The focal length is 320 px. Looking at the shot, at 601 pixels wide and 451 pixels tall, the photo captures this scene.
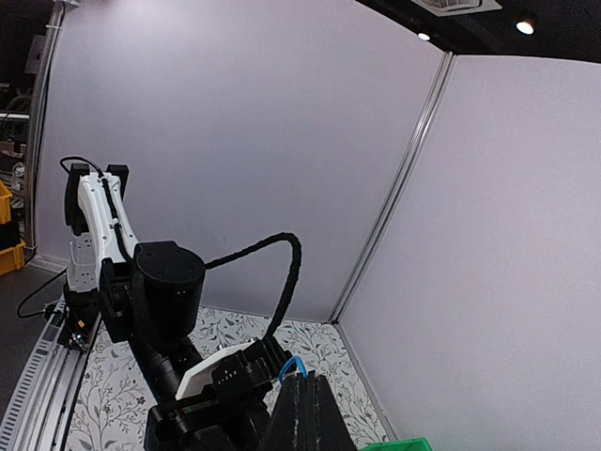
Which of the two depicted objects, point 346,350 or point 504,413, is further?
point 346,350

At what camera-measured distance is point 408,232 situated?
861mm

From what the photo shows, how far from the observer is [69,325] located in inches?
23.01

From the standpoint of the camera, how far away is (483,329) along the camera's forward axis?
555 mm

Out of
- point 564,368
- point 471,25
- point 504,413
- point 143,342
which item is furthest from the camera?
point 471,25

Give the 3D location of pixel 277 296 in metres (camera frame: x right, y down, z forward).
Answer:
(-0.077, 0.232, 1.002)

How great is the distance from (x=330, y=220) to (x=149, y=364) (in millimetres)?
745

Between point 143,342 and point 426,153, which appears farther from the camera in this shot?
point 426,153

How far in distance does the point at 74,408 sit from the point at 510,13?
3.528m

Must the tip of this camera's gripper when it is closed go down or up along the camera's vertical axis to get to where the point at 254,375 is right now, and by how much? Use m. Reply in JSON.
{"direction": "down", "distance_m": 0.033}

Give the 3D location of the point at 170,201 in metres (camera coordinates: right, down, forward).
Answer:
(-0.348, -0.058, 0.801)

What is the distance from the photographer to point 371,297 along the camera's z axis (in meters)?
0.948

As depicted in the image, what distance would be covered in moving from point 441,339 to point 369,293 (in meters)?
0.332

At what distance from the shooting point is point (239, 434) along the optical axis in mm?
193

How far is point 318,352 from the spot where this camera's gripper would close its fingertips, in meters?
0.852

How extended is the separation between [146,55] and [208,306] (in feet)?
2.422

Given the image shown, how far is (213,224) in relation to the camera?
85.8 centimetres

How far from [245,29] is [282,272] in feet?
2.268

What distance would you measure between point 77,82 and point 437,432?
118.5 centimetres

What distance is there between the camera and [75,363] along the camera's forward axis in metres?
0.526

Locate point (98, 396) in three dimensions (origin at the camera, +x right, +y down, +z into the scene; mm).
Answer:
(-409, 348, 487)

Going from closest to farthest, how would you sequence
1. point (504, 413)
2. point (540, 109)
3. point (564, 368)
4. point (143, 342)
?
point (143, 342)
point (564, 368)
point (504, 413)
point (540, 109)

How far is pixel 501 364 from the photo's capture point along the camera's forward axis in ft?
1.598

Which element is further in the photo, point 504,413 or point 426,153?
point 426,153

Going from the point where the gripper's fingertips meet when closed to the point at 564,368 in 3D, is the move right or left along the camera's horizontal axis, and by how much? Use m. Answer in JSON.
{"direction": "right", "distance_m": 0.432}

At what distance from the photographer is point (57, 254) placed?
0.761 meters

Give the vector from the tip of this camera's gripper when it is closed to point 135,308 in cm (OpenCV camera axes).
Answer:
(-13.3, 1.5, 13.1)
